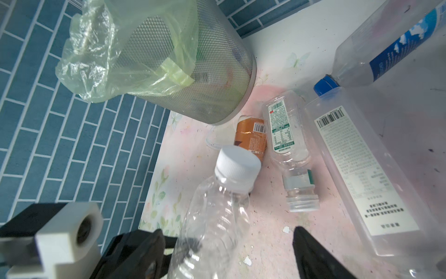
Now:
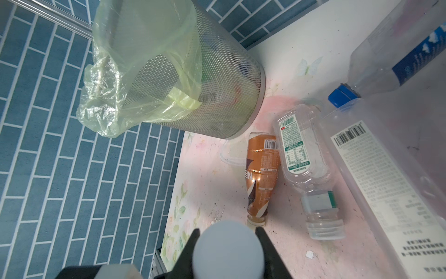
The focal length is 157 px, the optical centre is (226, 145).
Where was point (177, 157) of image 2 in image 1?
[159, 142]
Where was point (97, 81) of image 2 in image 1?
[87, 33]
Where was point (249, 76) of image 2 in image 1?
[242, 62]
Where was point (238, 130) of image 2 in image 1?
[226, 116]
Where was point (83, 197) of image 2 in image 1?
[49, 176]
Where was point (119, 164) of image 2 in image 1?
[94, 143]
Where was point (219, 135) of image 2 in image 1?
[207, 119]
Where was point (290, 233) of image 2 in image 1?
[270, 211]
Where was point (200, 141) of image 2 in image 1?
[185, 127]
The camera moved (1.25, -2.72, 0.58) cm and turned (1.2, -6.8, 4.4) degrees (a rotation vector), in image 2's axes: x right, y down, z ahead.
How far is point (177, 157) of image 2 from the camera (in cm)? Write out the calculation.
Match in image 1: (159, 142)
Lens distortion: small
Corrected for the turn = (159, 142) rotated by (-1.2, 6.8, -4.4) degrees = (180, 150)
Shift in y = 150 - 157 = -7 px, too small to triangulate
Estimated depth ≈ 74.3 cm
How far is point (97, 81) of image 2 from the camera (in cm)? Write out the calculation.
Match in image 1: (87, 33)
Lens distortion: small, but non-square pixels can throw off triangulation
Estimated depth ≈ 17.8 cm
